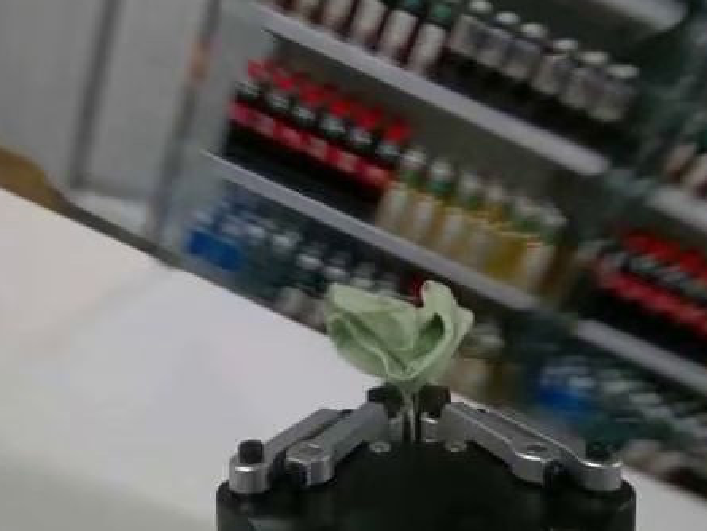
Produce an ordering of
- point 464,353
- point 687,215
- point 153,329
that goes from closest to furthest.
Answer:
point 153,329 < point 687,215 < point 464,353

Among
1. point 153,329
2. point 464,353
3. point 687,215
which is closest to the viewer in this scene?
point 153,329

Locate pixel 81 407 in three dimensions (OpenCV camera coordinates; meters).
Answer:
(-0.197, 0.103, 0.386)

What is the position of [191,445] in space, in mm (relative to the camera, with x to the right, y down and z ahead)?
(-120, 134, 392)

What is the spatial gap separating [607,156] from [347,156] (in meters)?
0.604

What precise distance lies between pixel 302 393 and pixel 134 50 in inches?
68.90

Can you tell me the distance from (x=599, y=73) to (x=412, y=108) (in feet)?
1.641

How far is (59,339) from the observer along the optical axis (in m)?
0.436

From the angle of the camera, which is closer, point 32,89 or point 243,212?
point 243,212

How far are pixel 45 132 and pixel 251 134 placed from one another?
1178mm

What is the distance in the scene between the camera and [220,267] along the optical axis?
1.352 m

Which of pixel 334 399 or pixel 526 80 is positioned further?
pixel 526 80

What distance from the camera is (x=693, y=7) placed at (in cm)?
107.5

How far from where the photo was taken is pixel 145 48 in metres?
1.832

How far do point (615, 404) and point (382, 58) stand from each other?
104.2 cm

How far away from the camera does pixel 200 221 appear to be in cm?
135.2

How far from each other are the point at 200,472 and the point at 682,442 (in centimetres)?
138.4

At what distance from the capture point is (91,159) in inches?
78.63

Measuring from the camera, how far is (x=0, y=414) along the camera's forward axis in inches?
14.04

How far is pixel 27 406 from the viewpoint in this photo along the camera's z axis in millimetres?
369

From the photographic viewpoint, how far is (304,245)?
1415 mm

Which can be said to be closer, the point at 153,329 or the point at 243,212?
the point at 153,329

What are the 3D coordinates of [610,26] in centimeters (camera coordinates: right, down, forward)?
(65.8, -60.9, 130.5)
